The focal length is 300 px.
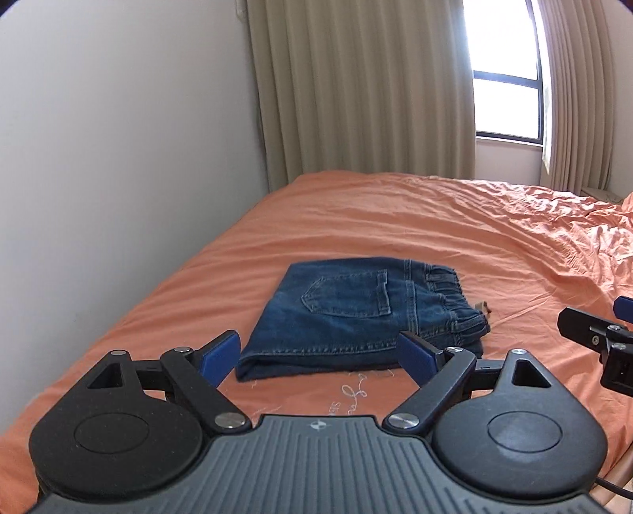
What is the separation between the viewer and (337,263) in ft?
1.802

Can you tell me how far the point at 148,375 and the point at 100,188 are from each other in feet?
3.365

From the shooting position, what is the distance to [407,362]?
12.5 cm

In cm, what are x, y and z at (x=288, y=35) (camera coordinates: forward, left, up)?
(152.4, 19.3, 148.7)

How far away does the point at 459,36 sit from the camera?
4.148 ft

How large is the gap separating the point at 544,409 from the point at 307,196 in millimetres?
1020

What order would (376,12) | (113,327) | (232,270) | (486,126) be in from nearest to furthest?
1. (113,327)
2. (232,270)
3. (376,12)
4. (486,126)

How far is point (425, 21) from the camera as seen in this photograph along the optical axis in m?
1.274

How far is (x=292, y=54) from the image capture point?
158.9 cm

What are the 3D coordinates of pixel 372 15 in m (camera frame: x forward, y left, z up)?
(1.336, -0.338, 1.525)

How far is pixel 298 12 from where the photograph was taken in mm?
1431

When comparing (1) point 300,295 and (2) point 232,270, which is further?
(2) point 232,270

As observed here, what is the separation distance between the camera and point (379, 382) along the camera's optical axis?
0.336 metres

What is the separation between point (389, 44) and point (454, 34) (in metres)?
0.422

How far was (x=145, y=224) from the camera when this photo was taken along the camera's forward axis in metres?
1.032

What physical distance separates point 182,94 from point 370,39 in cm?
115.3

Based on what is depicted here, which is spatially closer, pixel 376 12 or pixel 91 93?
pixel 91 93

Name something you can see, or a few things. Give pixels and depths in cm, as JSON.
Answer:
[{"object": "wall", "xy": [119, 158], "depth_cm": 85.5}, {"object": "orange bed sheet", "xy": [396, 222], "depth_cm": 79.2}]
